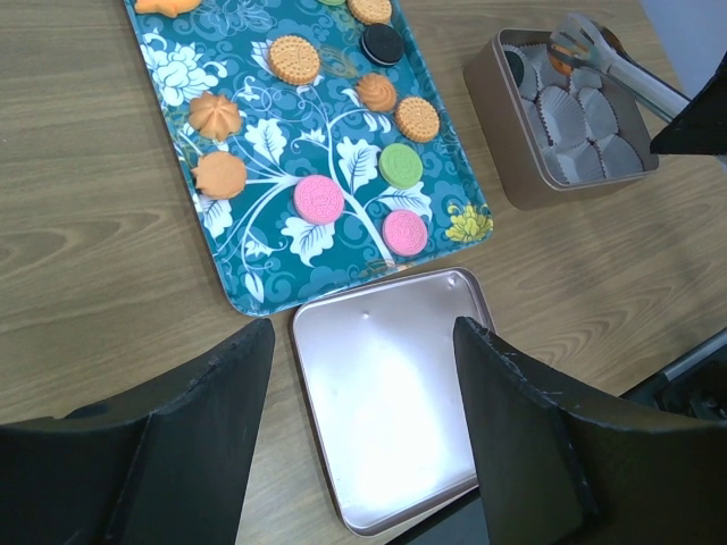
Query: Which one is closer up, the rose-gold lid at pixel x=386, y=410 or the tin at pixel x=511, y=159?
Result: Pretty sure it's the rose-gold lid.
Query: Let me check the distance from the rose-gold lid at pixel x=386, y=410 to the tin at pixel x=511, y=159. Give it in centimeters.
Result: Roughly 28.4 centimeters.
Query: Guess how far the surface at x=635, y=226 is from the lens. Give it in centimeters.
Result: Around 54.8 centimeters.
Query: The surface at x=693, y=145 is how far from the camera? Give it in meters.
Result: About 0.370 meters from the camera.
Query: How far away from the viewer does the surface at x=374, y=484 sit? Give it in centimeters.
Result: I'd say 34.8 centimeters.
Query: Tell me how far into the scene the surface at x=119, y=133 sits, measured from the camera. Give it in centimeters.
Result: 34.1 centimeters from the camera.
